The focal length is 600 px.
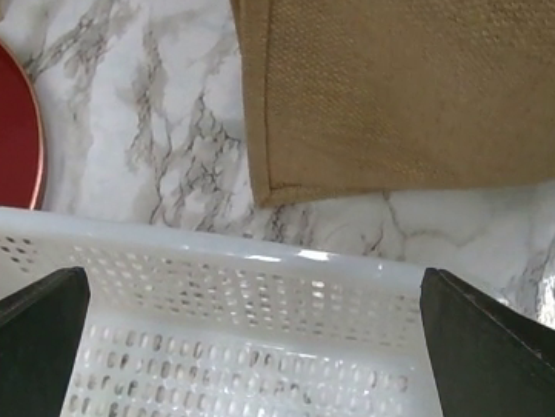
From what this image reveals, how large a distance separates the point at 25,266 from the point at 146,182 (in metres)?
0.109

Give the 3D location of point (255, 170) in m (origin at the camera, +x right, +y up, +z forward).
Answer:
(-0.013, 0.024, 0.380)

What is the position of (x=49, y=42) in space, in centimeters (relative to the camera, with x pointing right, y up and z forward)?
(-18.8, 13.8, 49.6)

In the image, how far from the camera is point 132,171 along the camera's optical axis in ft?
1.478

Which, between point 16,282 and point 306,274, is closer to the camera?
point 306,274

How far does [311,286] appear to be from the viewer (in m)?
0.319

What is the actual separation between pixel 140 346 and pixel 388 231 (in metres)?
0.186

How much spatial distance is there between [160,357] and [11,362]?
30.1 cm

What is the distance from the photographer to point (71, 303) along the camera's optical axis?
142 mm

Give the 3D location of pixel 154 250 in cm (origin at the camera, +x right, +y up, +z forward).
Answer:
(-6.5, -2.2, 32.1)

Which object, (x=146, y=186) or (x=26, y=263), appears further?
(x=146, y=186)

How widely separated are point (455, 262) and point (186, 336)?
0.187 m

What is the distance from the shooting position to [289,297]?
33.8cm

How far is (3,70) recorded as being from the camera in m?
0.481

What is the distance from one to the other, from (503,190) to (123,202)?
0.271 meters

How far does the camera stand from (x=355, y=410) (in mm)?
380

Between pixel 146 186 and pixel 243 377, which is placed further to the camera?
pixel 146 186

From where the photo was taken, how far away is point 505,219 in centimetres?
41.0

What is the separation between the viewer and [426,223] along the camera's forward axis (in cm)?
41.5

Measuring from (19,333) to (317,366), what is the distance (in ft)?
0.979

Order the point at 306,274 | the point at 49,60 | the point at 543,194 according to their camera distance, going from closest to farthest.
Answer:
the point at 306,274 → the point at 543,194 → the point at 49,60

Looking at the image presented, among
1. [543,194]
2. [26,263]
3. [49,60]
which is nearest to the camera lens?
[26,263]

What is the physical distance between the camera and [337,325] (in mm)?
358
